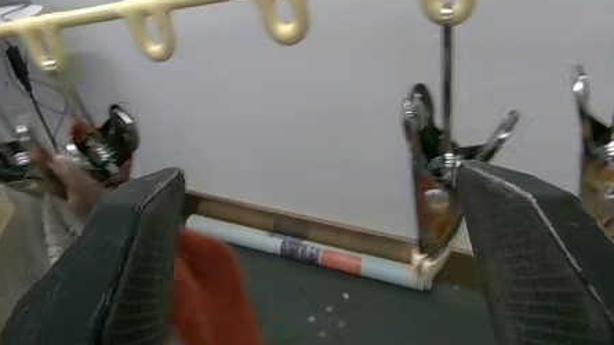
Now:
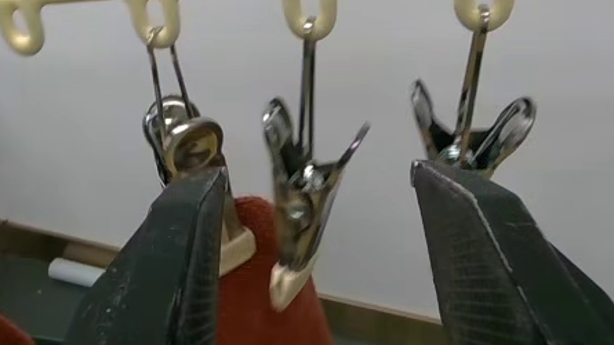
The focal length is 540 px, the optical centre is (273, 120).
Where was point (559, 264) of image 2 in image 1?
on the gripper
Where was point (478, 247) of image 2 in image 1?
on the gripper
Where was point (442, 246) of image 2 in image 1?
on the gripper
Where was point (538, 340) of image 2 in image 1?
on the gripper
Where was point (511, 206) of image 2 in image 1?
on the gripper
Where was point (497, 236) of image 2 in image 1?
on the gripper
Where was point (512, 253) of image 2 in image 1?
on the gripper
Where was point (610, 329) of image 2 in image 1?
on the gripper
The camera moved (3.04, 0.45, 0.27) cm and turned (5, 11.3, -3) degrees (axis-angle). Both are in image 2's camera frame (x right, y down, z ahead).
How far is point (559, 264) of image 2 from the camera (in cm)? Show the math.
In image 1: it moves with the camera, so can't triangulate
Depth ≈ 6.8 cm
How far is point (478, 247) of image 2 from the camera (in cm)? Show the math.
In image 1: it moves with the camera, so can't triangulate
Depth ≈ 7.6 cm
